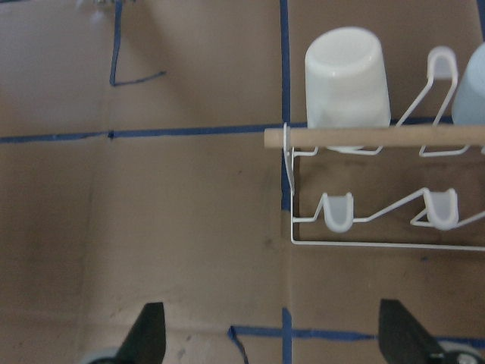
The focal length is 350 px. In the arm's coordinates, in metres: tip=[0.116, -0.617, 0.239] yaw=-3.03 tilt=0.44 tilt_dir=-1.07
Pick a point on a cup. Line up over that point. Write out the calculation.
Cup: pixel (345, 83)
Where the gripper would land: (296, 296)
Offset right in the image: about 0.056 m
Offset up in the image: about 0.155 m
Image right, in the arm's axes = (cos(yaw), sin(yaw)) = (cos(-3.03), sin(-3.03)) = (-0.994, -0.111)
Image up, in the arm's axes = (-sin(yaw), cos(yaw)) = (0.111, -0.994)
Move = offset right * image right + offset up * image up = 0.056 * (-0.994, -0.111) + 0.155 * (0.111, -0.994) = (-0.038, -0.160) m
Goal = tip + move = (0.116, -0.617) + (-0.038, -0.160) = (0.078, -0.777) m
Distance to move = sqrt((-0.038)^2 + (-0.160)^2) = 0.164 m
Already lined up (within 0.02 m)? 0.164 >= 0.02, so no
